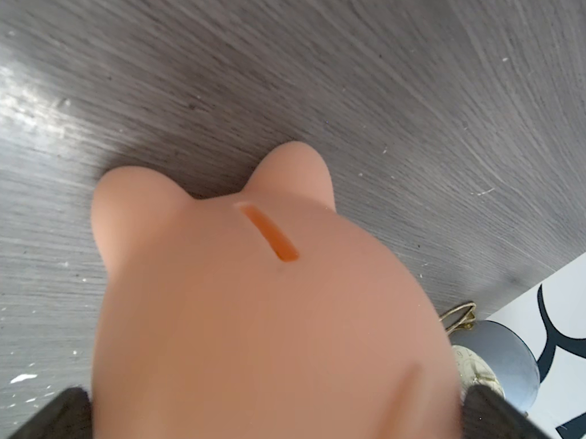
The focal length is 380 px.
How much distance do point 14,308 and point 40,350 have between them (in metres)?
0.04

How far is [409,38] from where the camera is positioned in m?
0.13

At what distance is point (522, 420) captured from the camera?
0.09 m

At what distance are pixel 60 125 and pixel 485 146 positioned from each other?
0.19 m

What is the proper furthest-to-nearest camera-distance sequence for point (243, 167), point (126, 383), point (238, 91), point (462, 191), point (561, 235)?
point (561, 235), point (462, 191), point (243, 167), point (238, 91), point (126, 383)

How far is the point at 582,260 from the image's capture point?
1.799 feet

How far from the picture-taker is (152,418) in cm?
8.5

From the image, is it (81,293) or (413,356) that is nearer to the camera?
(413,356)

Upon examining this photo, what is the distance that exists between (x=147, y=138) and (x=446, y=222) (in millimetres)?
200

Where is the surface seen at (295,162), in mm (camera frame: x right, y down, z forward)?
(1, -19, 133)

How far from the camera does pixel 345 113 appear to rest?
142mm

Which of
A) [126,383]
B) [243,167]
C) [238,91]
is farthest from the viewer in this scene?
[243,167]

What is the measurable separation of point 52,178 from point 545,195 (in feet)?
1.03

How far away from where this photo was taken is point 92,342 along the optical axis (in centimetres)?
18.6

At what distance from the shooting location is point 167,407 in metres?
0.08

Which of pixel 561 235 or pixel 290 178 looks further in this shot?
pixel 561 235

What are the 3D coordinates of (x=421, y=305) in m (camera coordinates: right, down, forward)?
(0.035, 0.022, 0.109)

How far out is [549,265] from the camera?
46.1 centimetres

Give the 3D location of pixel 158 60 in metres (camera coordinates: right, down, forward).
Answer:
(-0.036, -0.040, 0.098)

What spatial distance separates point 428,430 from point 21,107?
124mm

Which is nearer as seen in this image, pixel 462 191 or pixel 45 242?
pixel 45 242

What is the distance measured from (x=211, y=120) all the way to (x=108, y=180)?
3.6 cm

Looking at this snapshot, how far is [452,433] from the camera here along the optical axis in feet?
0.32
